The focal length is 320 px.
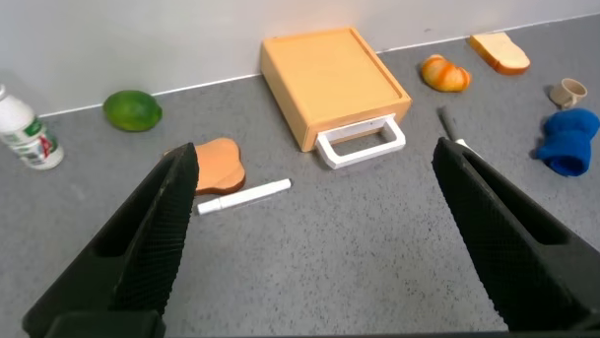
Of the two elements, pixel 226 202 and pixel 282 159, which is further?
pixel 282 159

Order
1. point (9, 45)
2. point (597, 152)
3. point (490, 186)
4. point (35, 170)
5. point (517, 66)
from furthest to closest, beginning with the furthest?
point (517, 66)
point (597, 152)
point (35, 170)
point (9, 45)
point (490, 186)

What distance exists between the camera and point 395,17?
659 millimetres

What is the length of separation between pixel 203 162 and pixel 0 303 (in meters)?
0.291

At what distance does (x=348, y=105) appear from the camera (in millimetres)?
518

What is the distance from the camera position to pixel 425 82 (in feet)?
2.259

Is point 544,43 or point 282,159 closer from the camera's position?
point 282,159

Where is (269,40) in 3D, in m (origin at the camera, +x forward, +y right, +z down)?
(0.574, -0.056, -0.233)

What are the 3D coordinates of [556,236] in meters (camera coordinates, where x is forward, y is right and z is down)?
(0.076, 0.060, 0.016)

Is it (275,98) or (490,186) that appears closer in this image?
(490,186)

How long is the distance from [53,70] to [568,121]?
0.900 m

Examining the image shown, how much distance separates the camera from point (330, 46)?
593 mm

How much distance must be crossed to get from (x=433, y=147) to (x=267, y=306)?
40.4 centimetres

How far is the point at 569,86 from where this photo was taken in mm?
706

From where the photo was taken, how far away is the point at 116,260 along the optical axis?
0.070 metres

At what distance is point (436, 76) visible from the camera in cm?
65.5

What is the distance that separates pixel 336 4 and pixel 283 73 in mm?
171

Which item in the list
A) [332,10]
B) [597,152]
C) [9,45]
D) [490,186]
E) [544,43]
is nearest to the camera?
[490,186]

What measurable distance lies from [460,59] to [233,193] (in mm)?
628

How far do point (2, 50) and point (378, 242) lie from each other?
0.586 meters

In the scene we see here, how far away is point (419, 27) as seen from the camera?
0.714m

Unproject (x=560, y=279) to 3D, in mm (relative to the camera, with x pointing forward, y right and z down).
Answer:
(66, 53, 22)

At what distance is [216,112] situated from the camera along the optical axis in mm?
563
